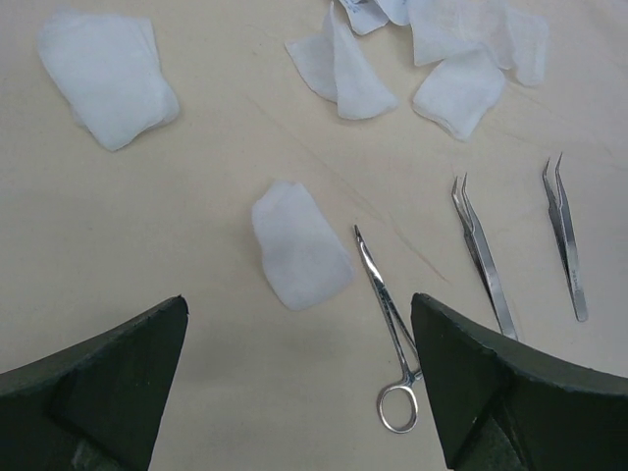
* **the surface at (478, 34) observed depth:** 27.5 centimeters
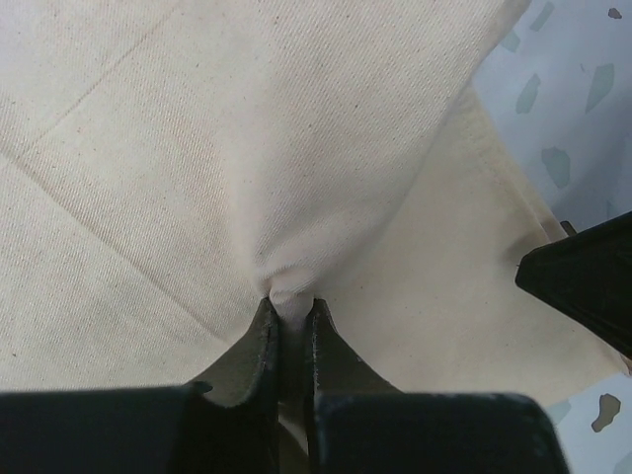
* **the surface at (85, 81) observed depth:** 14.6 centimeters
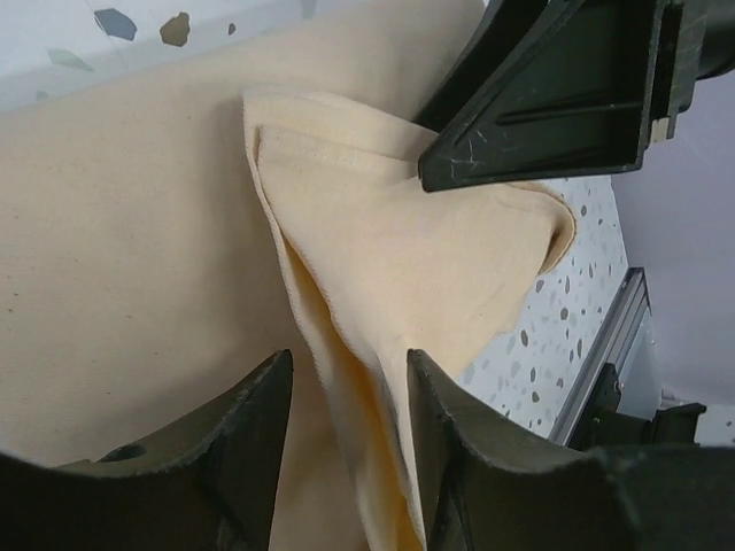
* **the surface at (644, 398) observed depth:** 75.7 centimeters
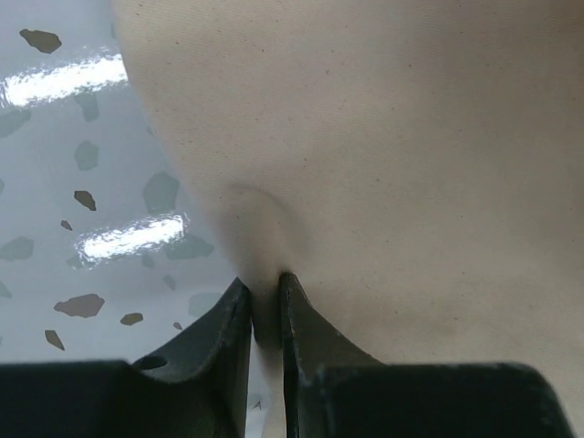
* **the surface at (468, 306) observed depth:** 16.7 centimeters
